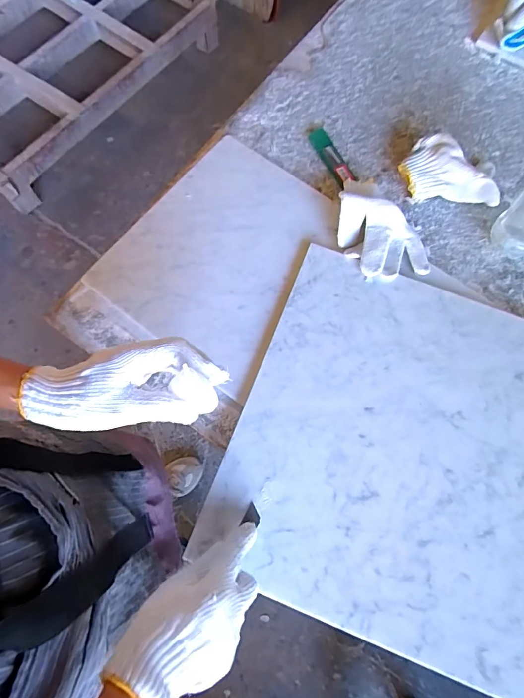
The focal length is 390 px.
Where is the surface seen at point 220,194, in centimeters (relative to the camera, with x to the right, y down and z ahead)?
(-5.9, -21.7, 54.5)

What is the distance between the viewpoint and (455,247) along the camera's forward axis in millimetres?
539

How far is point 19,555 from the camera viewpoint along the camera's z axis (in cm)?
29.3

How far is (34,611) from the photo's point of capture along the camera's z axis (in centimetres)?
27.3

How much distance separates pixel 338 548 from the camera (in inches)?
16.02

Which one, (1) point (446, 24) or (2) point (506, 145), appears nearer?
(2) point (506, 145)

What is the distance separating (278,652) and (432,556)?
2.890 ft

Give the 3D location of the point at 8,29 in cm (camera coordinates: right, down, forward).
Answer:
(-107.8, -135.9, 165.7)

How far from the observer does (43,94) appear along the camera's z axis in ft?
4.958

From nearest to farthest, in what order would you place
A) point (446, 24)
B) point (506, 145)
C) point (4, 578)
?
point (4, 578), point (506, 145), point (446, 24)

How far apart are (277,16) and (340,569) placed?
2168 mm

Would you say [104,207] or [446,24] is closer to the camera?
[446,24]

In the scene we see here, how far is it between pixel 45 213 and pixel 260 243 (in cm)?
133.3

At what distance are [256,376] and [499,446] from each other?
286 millimetres

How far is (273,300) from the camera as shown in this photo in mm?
497

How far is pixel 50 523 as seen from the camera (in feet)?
0.996

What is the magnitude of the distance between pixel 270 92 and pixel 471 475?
613mm

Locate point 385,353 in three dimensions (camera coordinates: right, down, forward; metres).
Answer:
(0.148, 0.006, 0.468)

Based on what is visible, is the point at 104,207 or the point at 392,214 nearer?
the point at 392,214

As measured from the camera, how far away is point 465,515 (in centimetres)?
41.8

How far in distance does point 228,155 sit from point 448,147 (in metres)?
0.304

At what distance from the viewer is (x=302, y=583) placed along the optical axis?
396mm

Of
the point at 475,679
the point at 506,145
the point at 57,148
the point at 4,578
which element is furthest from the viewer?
the point at 57,148
